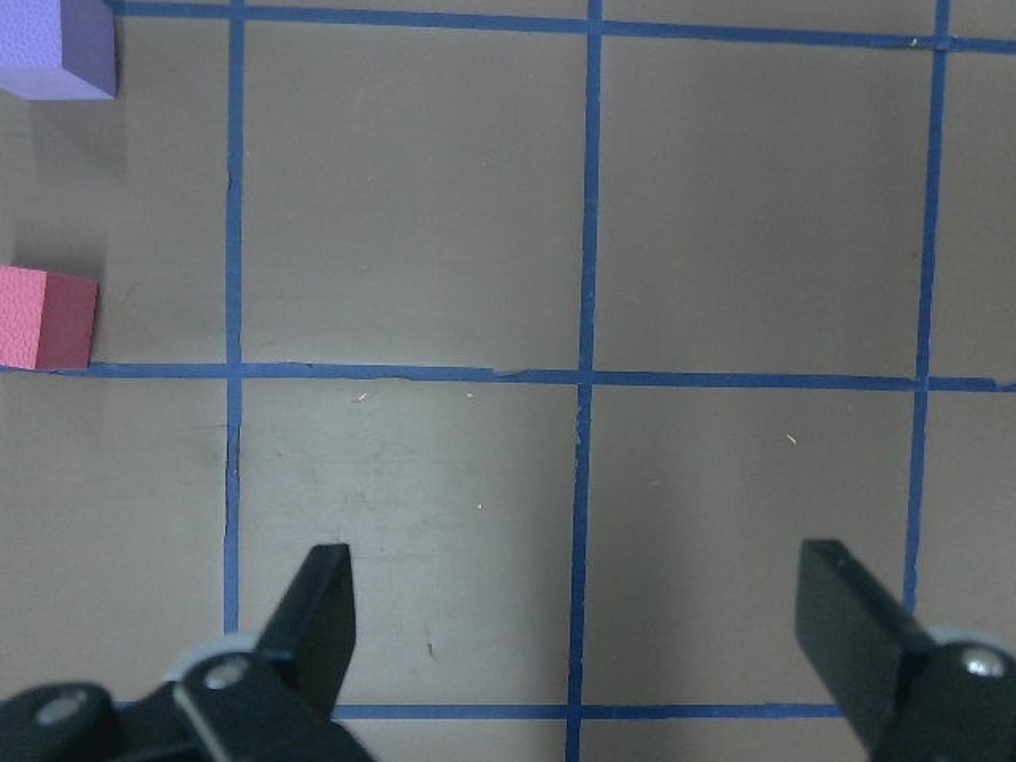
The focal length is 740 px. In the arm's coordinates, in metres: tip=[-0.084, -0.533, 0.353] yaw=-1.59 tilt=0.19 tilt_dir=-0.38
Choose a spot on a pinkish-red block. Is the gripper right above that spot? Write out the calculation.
Pinkish-red block: pixel (48, 308)
Spot straight below the gripper: (515, 420)
Error right in the image ≈ -0.282 m
Error up in the image ≈ 0.075 m
Image right, in the arm's axes = (cos(yaw), sin(yaw)) = (cos(-1.59), sin(-1.59)) = (-0.019, -1.000)
Image up, in the arm's axes = (-sin(yaw), cos(yaw)) = (1.000, -0.019)
Move = error right × image right + error up × image up = -0.282 × (-0.019, -1.000) + 0.075 × (1.000, -0.019) = (0.080, 0.281) m
Target = tip + move = (-0.084, -0.533) + (0.080, 0.281) = (-0.004, -0.252) m
Distance to move = √(0.080² + 0.281²) = 0.292 m
Lined up (within 0.02 m)? 0.292 ≥ 0.02, so no
